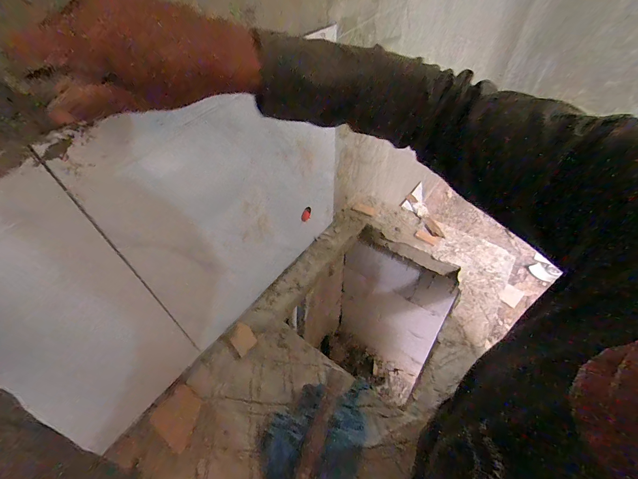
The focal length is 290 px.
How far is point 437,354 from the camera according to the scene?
0.64 metres

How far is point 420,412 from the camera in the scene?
56.8cm

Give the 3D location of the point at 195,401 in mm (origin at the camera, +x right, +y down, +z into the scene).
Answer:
(-254, 333, 596)

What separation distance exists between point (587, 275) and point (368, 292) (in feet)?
3.22

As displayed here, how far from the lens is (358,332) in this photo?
157.3 cm

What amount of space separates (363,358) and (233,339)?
1.17m

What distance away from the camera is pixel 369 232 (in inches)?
35.57

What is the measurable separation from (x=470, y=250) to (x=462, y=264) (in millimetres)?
64

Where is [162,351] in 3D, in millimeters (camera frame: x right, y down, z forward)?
(-285, 204, 529)

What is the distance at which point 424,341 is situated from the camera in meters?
1.25

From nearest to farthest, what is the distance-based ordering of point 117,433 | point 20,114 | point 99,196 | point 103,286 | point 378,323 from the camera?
point 20,114
point 99,196
point 103,286
point 117,433
point 378,323

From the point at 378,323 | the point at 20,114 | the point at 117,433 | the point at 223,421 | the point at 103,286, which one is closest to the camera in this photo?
the point at 20,114

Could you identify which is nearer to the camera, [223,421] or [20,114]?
[20,114]

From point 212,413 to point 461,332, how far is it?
0.56 meters

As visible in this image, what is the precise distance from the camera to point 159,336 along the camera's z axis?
20.10 inches

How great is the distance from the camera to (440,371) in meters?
0.61

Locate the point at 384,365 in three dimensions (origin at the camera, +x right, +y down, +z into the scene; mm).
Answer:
(360, 693, 1592)

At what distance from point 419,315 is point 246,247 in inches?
33.37

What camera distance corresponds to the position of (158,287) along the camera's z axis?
1.500ft

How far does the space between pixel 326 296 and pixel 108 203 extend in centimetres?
125.2

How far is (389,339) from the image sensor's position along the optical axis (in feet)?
4.72

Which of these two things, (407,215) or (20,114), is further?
(407,215)

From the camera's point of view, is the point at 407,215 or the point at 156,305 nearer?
the point at 156,305
